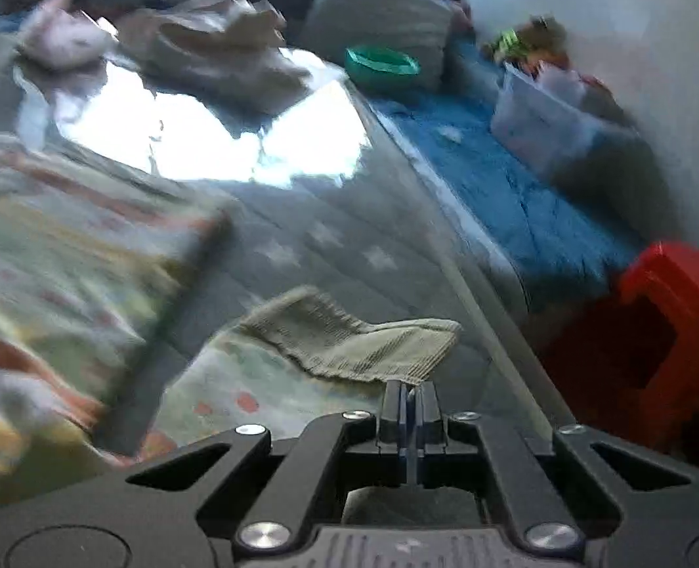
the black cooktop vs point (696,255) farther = Black cooktop not visible.
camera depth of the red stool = 94.7 centimeters.
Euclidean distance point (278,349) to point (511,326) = 16.5 centimeters.
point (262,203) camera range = 32.0 centimeters.
